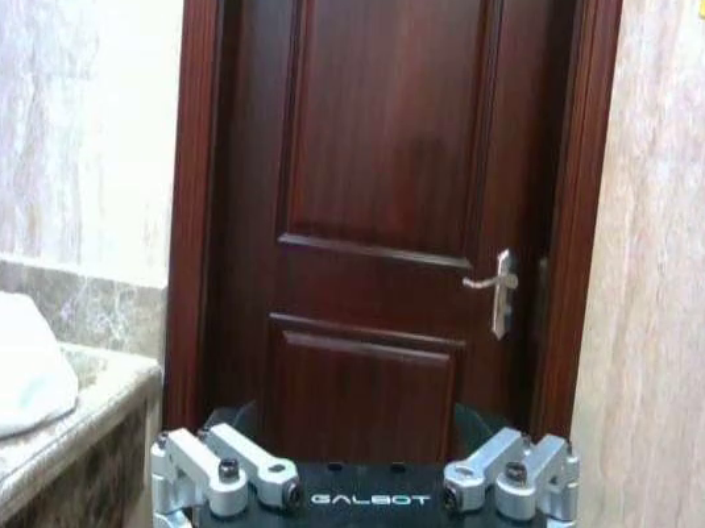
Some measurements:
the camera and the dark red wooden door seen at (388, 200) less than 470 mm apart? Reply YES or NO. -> NO.
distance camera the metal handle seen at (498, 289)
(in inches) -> 34.0 in.
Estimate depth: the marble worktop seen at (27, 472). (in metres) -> 0.446 m.
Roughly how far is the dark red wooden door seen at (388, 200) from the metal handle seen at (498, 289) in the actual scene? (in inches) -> 10.1 in.
